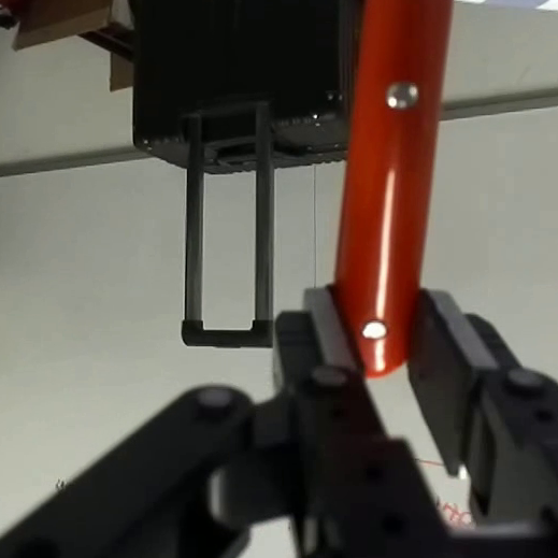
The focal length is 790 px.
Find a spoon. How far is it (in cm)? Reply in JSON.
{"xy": [398, 114], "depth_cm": 14.5}
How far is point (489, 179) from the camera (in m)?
1.308
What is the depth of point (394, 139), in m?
0.147
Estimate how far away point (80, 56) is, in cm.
183.3
